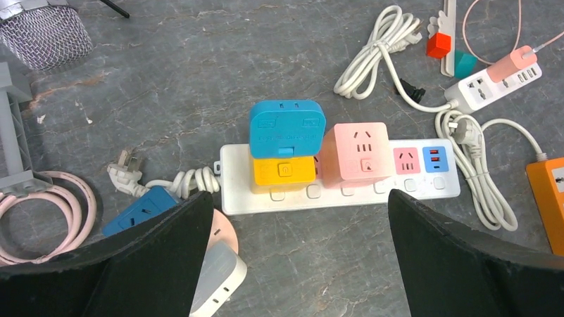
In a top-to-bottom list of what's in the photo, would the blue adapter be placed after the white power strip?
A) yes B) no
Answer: B
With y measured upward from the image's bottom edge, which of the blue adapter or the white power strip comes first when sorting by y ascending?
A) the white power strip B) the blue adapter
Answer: A
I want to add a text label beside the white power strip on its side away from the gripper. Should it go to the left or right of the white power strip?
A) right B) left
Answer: B
